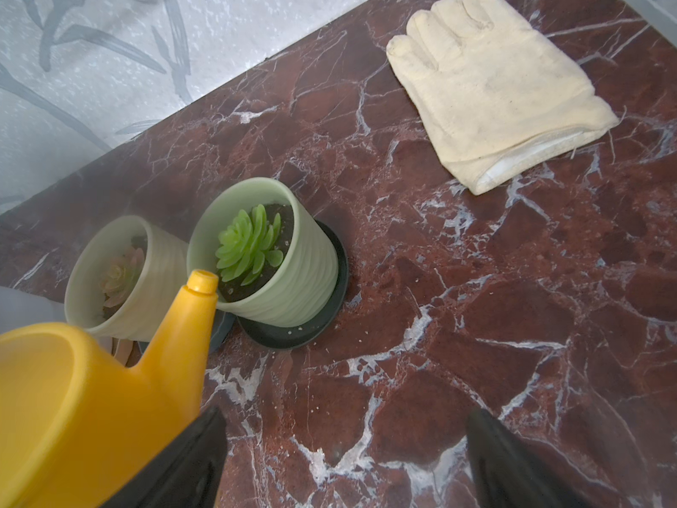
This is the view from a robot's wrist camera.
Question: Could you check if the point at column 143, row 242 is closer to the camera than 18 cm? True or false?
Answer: False.

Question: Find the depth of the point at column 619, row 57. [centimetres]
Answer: Approx. 25.9 cm.

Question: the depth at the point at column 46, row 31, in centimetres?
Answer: Approx. 42.2 cm.

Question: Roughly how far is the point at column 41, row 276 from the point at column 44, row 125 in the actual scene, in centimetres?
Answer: Approx. 25.4 cm.

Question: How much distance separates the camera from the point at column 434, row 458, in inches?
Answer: Approx. 8.2 in.

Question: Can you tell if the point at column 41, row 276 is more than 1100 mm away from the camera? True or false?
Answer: False.

